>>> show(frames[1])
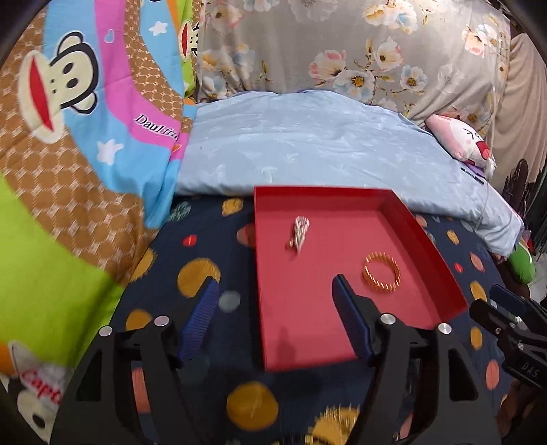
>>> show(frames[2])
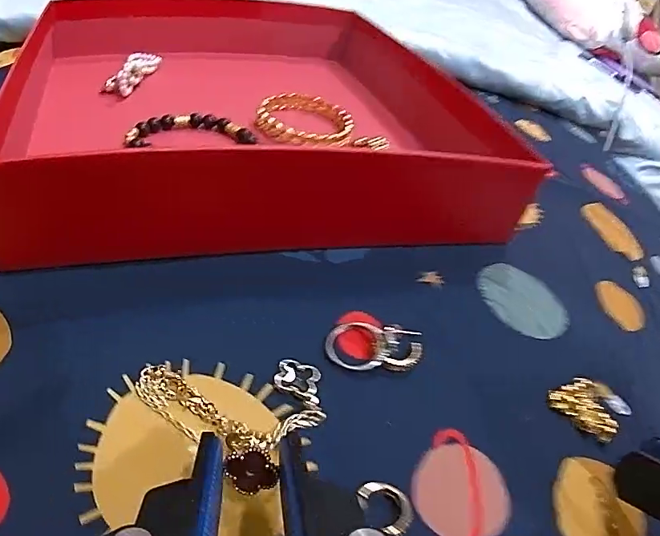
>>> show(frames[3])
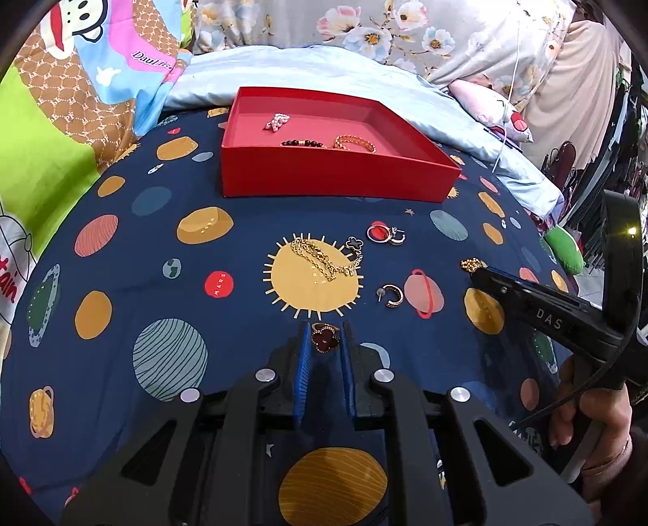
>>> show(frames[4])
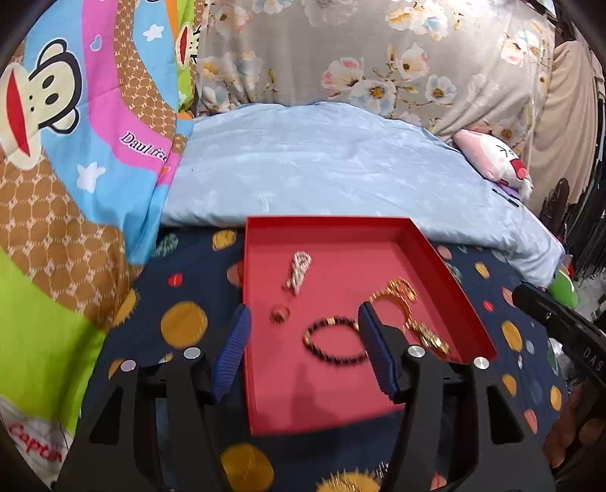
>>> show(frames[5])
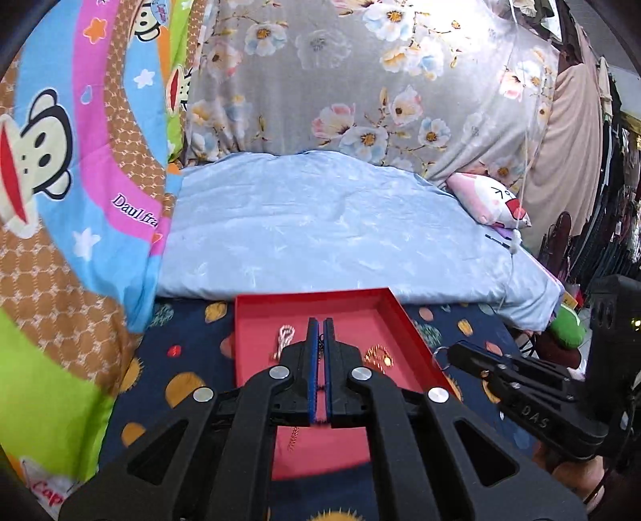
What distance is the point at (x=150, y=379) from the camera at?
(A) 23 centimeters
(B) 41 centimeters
A
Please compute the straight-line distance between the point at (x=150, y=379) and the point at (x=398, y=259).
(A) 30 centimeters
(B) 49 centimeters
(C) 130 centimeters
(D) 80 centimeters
B
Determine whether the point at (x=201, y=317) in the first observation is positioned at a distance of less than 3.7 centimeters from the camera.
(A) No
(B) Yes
A
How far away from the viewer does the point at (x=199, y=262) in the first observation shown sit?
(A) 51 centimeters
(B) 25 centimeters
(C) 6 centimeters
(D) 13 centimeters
B
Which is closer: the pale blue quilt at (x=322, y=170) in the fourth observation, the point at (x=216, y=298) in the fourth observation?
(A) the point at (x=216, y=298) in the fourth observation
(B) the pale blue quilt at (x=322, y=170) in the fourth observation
A
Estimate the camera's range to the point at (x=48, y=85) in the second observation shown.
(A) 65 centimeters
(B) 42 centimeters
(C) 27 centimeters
C
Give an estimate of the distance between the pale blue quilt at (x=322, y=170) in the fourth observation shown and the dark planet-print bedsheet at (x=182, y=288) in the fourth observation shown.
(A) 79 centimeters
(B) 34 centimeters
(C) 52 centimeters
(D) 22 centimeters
B
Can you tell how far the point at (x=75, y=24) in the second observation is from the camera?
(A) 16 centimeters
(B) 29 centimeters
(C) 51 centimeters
B
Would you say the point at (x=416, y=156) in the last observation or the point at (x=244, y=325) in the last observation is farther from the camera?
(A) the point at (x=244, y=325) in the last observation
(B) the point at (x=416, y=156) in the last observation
B
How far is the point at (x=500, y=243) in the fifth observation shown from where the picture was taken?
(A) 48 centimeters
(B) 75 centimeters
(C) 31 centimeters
B
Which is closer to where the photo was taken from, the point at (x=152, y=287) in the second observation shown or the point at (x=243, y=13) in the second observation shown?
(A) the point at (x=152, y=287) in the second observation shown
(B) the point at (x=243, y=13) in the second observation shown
A
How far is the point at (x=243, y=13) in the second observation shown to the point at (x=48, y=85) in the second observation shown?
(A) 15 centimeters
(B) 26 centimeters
A
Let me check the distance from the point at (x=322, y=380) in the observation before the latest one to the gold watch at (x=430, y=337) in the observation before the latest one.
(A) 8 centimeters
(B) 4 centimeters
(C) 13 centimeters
C
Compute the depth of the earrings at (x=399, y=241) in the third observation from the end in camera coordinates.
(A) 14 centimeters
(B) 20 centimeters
B
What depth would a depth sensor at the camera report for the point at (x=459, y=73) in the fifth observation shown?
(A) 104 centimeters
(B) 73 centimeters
B
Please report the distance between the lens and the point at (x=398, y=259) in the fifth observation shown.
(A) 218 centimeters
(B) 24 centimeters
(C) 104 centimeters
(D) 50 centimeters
D
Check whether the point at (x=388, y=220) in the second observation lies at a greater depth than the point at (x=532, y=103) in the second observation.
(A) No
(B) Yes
A
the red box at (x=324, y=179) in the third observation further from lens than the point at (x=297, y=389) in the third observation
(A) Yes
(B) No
A
